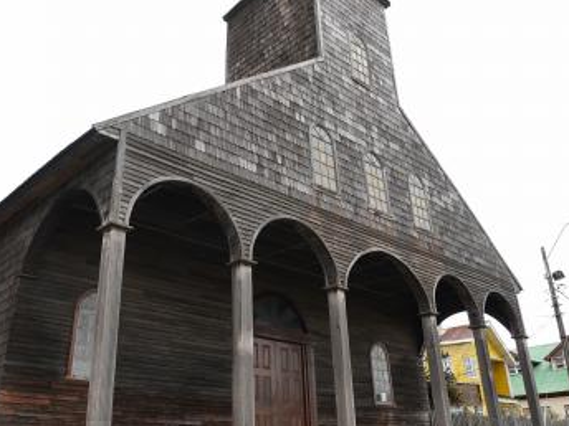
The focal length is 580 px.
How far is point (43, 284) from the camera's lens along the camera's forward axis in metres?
10.2

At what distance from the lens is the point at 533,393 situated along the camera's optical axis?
49.3ft

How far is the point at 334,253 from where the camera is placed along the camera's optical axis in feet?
37.8

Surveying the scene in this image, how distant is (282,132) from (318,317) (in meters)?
5.13

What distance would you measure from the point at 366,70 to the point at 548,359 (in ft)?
127

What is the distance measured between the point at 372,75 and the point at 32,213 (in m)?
9.74

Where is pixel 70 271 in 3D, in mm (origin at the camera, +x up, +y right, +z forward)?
(-1082, -4001, 10663)

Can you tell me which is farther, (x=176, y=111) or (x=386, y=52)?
(x=386, y=52)

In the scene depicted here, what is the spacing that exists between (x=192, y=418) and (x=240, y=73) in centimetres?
1022

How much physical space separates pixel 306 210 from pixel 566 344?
546 inches

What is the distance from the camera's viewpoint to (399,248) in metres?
13.4

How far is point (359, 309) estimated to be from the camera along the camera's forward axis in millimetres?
16176

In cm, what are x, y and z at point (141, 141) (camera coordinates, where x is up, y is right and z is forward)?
(110, -219, 868)

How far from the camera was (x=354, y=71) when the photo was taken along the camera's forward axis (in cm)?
1524

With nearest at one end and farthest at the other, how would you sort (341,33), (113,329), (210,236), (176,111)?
(113,329)
(176,111)
(210,236)
(341,33)

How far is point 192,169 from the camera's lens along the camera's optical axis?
9404 millimetres

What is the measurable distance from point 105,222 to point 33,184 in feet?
8.00

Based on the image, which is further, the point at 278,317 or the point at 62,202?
the point at 278,317

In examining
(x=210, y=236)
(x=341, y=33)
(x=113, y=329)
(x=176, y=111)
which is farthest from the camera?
(x=341, y=33)

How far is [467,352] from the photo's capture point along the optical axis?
129 feet

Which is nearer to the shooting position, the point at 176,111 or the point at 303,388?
the point at 176,111

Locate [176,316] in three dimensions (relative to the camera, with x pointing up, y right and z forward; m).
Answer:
(-2.05, -2.19, 11.71)

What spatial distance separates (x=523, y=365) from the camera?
49.7 ft
